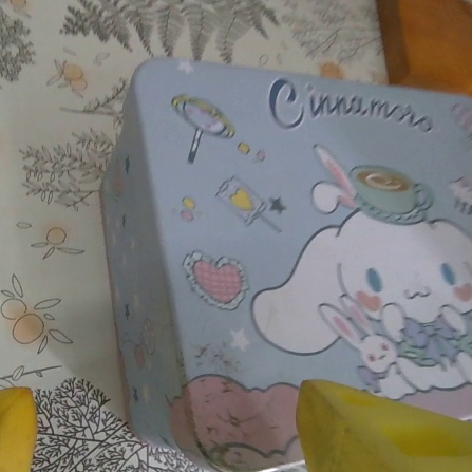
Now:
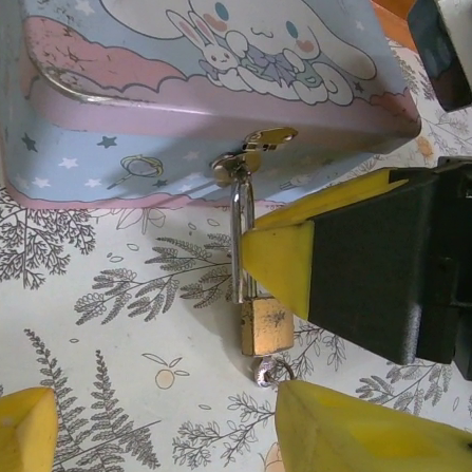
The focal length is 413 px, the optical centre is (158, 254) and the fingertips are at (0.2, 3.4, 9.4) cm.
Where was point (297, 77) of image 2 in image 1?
[460, 346]
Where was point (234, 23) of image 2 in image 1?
[388, 292]
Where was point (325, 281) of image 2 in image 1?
out of view
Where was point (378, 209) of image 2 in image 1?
out of view
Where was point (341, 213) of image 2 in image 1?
out of view
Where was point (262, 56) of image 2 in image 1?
[420, 330]
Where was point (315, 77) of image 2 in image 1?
out of view
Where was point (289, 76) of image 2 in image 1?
[451, 348]
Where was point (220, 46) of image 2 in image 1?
[376, 336]
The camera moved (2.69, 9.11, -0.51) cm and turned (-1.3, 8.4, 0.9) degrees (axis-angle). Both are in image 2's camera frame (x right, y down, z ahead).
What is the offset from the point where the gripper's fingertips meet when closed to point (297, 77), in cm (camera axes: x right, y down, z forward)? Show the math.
Match in image 1: (460, 346)
Lens distortion: small
Without the rotation = (460, 346) rotated by (1.3, -8.4, -0.9) degrees = (376, 325)
Parallax in y = 325 - 77 = 248 px
Pixels from centre = 325 - 254 = 71 px
Depth = (focal length * move down - pixels from centre * move ahead) / parallax = (413 * 9.11 - 71 * (-0.51)) / 248 = (3762.43 - (-36.21)) / 248 = 3798.64 / 248 = 15.3 cm
Right of the camera = (x - centre x) * depth / focal length = (297 - 158) * 15.3 / 413 = 5.1 cm
Down from the camera = (y - centre y) * depth / focal length = (77 - 254) * 15.3 / 413 = -6.6 cm
Offset = (right, down, depth) - fingertips = (5.1, -6.6, 15.3) - (0.2, 3.4, 9.4) = (4.9, -10.0, 5.9) cm
Between the fingers? no
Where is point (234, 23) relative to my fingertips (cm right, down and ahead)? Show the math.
Match in image 1: (388, 292)
Lens distortion: small
Without the rotation = (388, 292) rotated by (1.3, -8.4, -0.9) degrees = (314, 277)
Parallax in y = 277 - 23 = 254 px
Pixels from centre = 277 - 254 = 23 px
Depth = (focal length * move down - pixels from centre * move ahead) / parallax = (413 * 9.11 - 23 * (-0.51)) / 254 = (3762.43 - (-11.73)) / 254 = 3774.16 / 254 = 14.9 cm
Right of the camera = (x - centre x) * depth / focal length = (234 - 158) * 14.9 / 413 = 2.7 cm
Down from the camera = (y - centre y) * depth / focal length = (23 - 254) * 14.9 / 413 = -8.3 cm
Offset = (right, down, depth) - fingertips = (2.7, -8.3, 14.9) - (0.2, 3.4, 9.4) = (2.5, -11.7, 5.5) cm
Between the fingers? no
